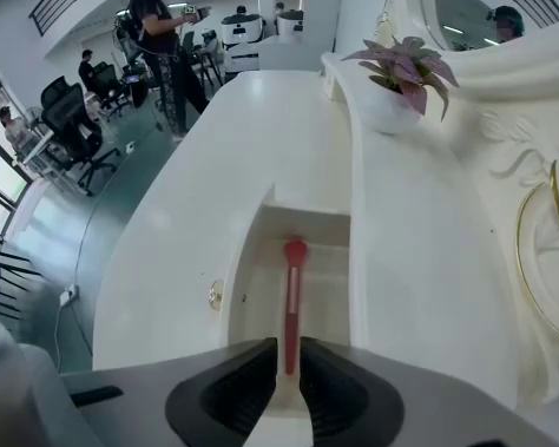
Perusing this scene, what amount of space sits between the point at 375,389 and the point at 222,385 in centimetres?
5.8

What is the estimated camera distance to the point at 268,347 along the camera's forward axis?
82 millimetres

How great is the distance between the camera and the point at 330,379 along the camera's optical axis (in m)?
0.060

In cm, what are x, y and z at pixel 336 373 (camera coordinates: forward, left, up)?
(5.8, -2.4, -6.4)

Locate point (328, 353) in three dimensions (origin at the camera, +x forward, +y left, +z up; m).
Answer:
(0.070, -0.023, -0.062)

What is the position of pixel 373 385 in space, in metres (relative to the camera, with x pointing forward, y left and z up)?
(0.045, -0.035, -0.060)

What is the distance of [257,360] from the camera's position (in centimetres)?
7.1

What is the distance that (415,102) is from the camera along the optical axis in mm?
97

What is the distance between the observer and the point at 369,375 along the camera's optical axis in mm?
50

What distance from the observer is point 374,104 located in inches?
5.00

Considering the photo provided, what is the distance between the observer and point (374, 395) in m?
0.040

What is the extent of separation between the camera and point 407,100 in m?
0.101

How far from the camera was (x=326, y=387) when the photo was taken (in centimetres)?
6.1
